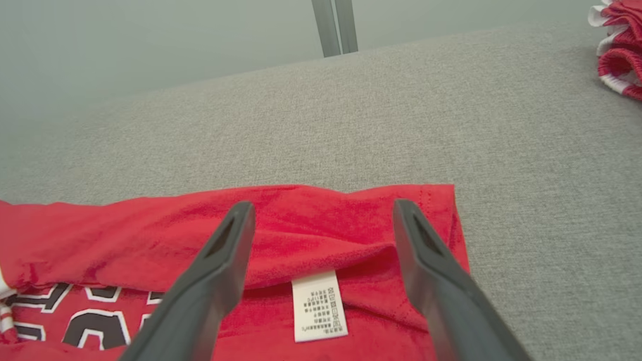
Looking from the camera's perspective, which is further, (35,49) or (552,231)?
(35,49)

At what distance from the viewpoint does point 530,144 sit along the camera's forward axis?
0.788ft

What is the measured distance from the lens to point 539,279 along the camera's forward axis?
177mm

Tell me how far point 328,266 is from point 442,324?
0.349 feet

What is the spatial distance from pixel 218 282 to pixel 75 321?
19.1cm

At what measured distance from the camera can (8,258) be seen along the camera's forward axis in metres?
0.232

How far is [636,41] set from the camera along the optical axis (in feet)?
0.826

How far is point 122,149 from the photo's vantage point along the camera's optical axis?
354 mm

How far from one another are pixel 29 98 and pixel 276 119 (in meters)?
0.890

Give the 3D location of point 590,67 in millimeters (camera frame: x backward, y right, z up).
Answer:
(-297, 229, 97)

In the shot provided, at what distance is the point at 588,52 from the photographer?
31.7 centimetres

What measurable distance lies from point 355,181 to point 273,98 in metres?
0.166

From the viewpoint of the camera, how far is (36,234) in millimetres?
251

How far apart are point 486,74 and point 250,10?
1.744ft

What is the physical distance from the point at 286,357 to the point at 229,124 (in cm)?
24.1

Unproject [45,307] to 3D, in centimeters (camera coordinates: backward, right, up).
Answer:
(-21.6, -18.0, -8.3)

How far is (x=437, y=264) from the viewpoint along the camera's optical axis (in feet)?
0.269

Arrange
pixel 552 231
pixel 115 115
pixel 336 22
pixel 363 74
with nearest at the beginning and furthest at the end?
pixel 552 231
pixel 363 74
pixel 115 115
pixel 336 22

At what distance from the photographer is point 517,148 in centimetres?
23.9

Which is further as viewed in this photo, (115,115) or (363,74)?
(115,115)

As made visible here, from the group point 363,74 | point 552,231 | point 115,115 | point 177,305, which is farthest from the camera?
point 115,115

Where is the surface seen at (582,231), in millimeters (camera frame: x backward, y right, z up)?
(-189, 141, -28)

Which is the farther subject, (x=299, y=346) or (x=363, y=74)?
(x=363, y=74)
